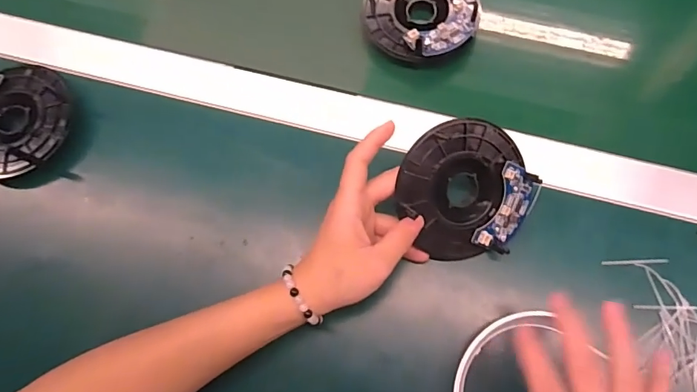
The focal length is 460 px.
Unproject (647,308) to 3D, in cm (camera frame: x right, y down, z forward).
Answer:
(22.2, 8.3, 32.1)

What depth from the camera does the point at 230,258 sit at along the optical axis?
373mm

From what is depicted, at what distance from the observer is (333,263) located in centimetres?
30.0

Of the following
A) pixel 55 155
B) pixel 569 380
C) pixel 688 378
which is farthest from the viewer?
pixel 55 155

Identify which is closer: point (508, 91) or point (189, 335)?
point (189, 335)

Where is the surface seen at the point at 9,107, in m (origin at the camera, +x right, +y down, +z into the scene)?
(-0.285, -0.075, 0.420)

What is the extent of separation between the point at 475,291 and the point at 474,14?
0.230 meters

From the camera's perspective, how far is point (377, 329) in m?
0.345

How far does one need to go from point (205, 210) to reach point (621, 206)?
331 mm

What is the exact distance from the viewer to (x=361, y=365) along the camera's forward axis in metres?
0.344

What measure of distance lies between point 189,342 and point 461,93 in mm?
312

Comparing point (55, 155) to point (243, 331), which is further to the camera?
point (55, 155)

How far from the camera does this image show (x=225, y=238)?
37.9 centimetres

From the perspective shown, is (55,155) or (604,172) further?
(55,155)

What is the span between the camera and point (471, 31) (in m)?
0.387

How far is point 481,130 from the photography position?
32.6cm

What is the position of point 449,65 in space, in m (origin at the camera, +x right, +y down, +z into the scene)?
(0.094, -0.121, 0.418)

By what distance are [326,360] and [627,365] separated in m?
0.202

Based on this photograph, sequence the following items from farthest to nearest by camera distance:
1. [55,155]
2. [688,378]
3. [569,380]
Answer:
[55,155] → [688,378] → [569,380]

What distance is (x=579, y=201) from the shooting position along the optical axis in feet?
1.117

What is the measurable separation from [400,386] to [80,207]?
29.5cm

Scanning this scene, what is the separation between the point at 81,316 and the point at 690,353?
456 mm

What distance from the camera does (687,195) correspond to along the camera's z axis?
1.128ft
